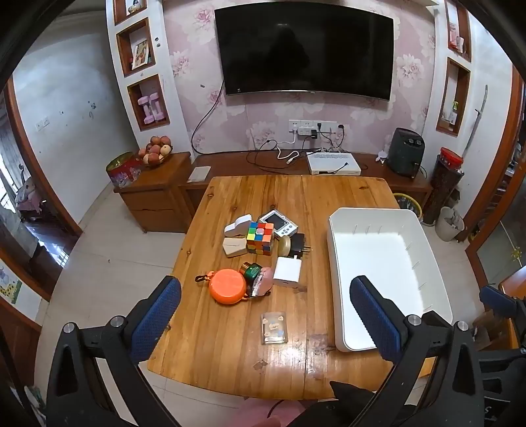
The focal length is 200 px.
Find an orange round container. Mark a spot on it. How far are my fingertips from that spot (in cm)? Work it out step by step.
Where the fingertips would meet: at (263, 272), depth ≈ 13.1 cm
Orange round container: at (227, 286), depth ≈ 38.1 cm
Ahead = object depth - fingertip depth = 38.1 - 13.1 = 25.0 cm
Right of the fingertips ≈ -7.2 cm
Down from the fingertips ≈ 9.8 cm
Total distance = √(ahead² + right² + down²) = √(25.0² + (-7.2)² + 9.8²) = 27.8 cm
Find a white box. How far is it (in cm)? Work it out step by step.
Location: (287, 269)
Edges: (285, 285), (289, 257)
Size in the image = √((289 - 285)² + (285 - 257)²) = 28 px
Real size ≈ 6.1 cm
Depth = focal length × real size / size in the image = 200 × 6.1 / 28 = 43.6 cm
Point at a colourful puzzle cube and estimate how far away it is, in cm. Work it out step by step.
Location: (260, 237)
Edges: (258, 254), (261, 222)
Size in the image = √((261 - 258)² + (254 - 222)²) = 32 px
Real size ≈ 7.5 cm
Depth = focal length × real size / size in the image = 200 × 7.5 / 32 = 46.9 cm
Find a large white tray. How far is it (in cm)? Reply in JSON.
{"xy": [384, 245], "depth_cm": 45.6}
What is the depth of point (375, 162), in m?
1.26
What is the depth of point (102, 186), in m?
1.82
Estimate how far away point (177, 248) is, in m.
1.33
